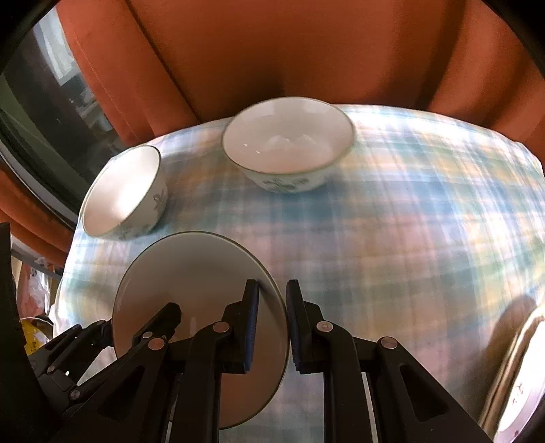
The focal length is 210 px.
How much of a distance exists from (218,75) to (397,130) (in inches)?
10.89

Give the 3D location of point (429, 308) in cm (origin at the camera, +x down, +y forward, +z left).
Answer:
(6.8, 14.4, -14.6)

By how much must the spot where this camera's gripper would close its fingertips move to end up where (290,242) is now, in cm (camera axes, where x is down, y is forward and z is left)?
(-2.9, 6.5, -1.6)

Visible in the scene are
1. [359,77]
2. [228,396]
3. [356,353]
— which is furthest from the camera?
[359,77]

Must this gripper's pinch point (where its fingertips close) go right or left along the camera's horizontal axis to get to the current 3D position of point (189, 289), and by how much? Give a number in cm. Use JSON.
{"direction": "left", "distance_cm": 5.5}

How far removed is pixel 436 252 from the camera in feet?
0.540

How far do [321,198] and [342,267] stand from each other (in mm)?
75

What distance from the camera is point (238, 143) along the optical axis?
187 millimetres

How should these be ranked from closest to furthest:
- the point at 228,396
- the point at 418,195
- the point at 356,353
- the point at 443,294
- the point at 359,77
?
the point at 356,353, the point at 228,396, the point at 443,294, the point at 418,195, the point at 359,77

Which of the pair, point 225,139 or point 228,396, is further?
point 225,139

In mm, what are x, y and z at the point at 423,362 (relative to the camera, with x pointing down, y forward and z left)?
(114, 123, -135)

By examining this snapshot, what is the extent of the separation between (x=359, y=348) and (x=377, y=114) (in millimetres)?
325

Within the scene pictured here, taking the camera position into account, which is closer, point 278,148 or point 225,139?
point 225,139

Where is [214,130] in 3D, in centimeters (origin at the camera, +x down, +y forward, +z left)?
(-15.9, 28.8, 8.8)

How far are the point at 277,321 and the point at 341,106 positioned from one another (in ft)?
1.028

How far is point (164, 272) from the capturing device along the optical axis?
13.1 centimetres

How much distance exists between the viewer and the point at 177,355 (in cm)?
6.3

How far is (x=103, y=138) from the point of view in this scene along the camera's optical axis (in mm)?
920

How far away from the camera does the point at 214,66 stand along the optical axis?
0.219m

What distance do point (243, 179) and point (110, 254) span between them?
20.4cm

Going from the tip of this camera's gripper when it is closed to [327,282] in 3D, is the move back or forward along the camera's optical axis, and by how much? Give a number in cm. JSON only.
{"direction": "forward", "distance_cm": 4.3}

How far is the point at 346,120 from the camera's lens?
0.546 feet

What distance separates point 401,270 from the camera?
16.5 cm

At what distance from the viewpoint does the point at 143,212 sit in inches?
6.59

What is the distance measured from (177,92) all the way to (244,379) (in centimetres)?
35.6

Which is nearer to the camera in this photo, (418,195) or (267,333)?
(267,333)

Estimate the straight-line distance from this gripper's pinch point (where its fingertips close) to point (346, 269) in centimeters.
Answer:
7.9
